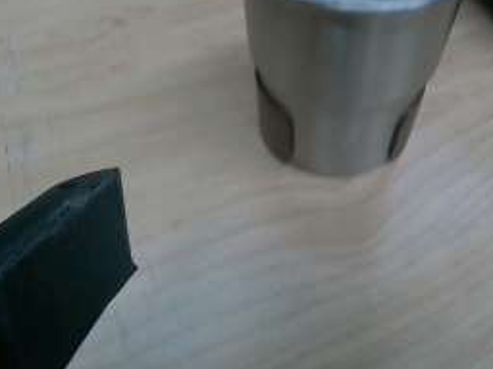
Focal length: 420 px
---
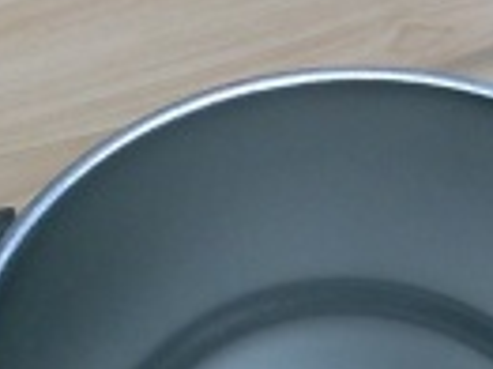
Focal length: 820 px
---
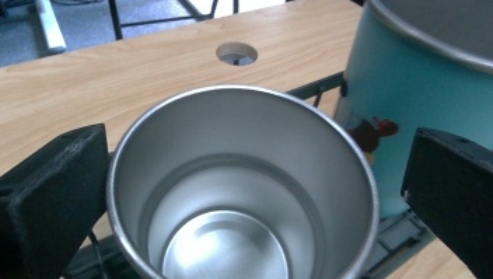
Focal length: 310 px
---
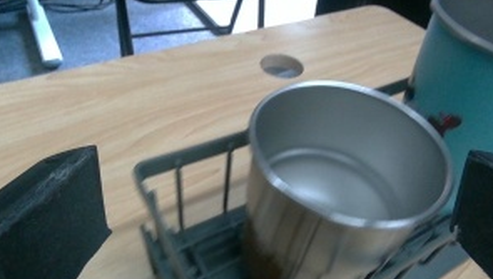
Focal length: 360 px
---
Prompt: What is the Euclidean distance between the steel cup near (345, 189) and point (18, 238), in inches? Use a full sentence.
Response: The estimated distance from point (18, 238) to the steel cup near (345, 189) is 5.9 inches.

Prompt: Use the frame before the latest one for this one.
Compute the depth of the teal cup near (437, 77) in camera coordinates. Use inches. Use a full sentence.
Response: The distance between the lens and the teal cup near (437, 77) is 4.0 inches.

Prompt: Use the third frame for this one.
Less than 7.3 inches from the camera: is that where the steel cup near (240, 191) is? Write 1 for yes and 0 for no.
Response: 1

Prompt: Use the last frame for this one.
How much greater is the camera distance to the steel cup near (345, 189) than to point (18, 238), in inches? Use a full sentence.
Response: The additional distance from the camera to the steel cup near (345, 189), beyond point (18, 238), is 4.7 inches.

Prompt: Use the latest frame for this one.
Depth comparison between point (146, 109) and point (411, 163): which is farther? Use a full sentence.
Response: As for point (146, 109) and point (411, 163), the farther away is point (146, 109).

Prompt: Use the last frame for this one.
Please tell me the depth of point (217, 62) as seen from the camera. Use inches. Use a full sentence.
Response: Point (217, 62) lies at roughly 16.2 inches from the camera.

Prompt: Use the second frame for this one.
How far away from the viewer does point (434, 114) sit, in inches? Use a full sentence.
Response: The camera is separated from point (434, 114) by 3.4 inches.

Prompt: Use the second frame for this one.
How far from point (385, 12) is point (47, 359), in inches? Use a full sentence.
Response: Going straight from point (47, 359) to point (385, 12) covers 7.7 inches.

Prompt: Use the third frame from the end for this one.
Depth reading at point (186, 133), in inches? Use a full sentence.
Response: Point (186, 133) is at a depth of 3.3 inches.

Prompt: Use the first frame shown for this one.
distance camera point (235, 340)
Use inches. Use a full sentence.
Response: As far as I can tell, point (235, 340) is 5.6 inches from the camera.

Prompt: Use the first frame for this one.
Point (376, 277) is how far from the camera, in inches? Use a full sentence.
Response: Along the camera's viewing axis, point (376, 277) is 5.9 inches out.

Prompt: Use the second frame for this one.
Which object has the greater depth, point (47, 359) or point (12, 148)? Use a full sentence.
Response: Of point (47, 359) and point (12, 148), the one farther from the camera is point (12, 148).

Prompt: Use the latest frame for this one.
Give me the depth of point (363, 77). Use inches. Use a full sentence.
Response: In camera coordinates, point (363, 77) has a depth of 16.3 inches.

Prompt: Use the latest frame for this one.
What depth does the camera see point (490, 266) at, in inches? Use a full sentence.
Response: From the lens, point (490, 266) is about 3.2 inches away.

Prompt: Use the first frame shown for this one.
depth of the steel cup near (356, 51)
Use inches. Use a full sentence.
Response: The z-distance from the camera to the steel cup near (356, 51) is 4.6 inches.

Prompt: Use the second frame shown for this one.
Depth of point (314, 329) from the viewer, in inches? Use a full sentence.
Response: The distance from the camera to point (314, 329) comes out to 4.2 inches.

